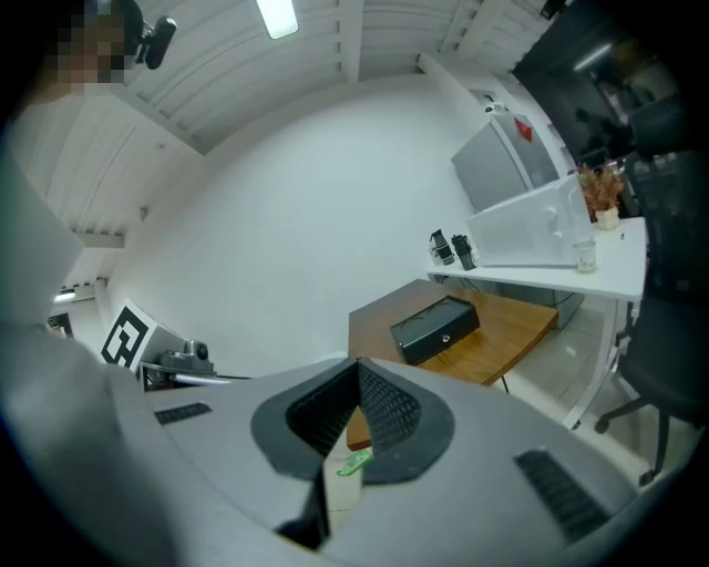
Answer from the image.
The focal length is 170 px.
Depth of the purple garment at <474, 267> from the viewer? No purple garment visible.
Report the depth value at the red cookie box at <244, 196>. Can't see any red cookie box.
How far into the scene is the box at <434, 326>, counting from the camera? Roughly 43.0 cm.
